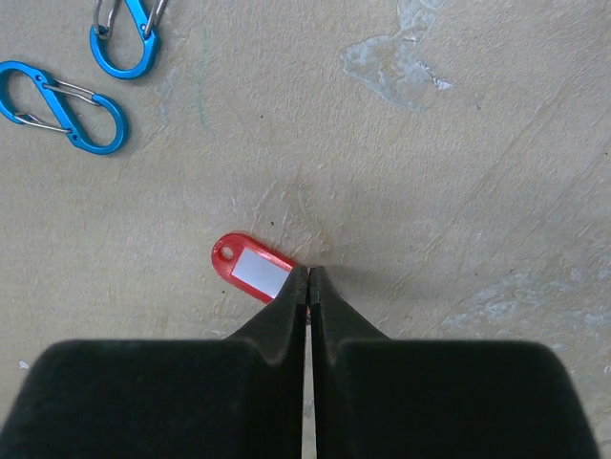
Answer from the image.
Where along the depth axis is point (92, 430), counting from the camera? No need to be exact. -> 0.03 m
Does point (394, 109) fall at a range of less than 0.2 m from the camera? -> yes
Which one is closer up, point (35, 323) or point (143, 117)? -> point (143, 117)
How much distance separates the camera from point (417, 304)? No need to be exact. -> 0.16 m
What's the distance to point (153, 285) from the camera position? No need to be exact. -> 0.17 m
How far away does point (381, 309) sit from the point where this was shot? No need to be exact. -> 0.16 m
